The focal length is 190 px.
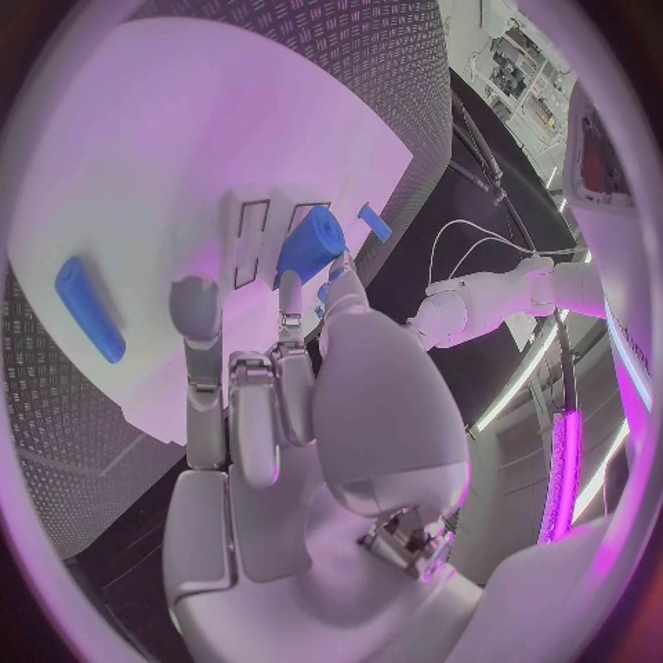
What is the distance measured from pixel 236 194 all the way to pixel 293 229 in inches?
1.73

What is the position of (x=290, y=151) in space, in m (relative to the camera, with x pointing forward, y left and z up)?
(0.091, 0.020, 0.086)

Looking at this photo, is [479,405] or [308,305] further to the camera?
[479,405]

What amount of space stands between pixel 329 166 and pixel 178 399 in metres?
0.231

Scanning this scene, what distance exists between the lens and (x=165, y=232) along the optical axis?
6.5 cm

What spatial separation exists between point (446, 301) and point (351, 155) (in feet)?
0.929

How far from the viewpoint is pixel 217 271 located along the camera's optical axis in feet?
0.362

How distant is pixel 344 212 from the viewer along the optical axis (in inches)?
7.38

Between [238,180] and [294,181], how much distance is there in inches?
1.70

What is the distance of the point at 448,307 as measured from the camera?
30.4 cm

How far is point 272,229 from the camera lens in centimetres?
11.0

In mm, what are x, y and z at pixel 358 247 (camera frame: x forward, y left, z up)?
(311, -60, 115)

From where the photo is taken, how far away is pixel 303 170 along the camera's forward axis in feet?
0.356

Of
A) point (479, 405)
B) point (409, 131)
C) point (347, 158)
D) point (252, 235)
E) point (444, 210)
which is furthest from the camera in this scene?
point (479, 405)

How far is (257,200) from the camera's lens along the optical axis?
8.7cm

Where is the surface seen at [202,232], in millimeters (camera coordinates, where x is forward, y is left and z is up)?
(84, 67, 43)

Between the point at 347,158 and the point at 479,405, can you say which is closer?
the point at 347,158

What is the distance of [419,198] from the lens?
16.39 inches

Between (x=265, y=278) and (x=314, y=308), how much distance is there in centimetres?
19.9

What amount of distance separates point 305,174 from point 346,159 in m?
0.044

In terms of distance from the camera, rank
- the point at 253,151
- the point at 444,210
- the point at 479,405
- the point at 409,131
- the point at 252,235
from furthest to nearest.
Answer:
the point at 479,405
the point at 444,210
the point at 409,131
the point at 252,235
the point at 253,151

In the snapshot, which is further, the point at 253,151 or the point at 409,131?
the point at 409,131

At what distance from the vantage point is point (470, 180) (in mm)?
433
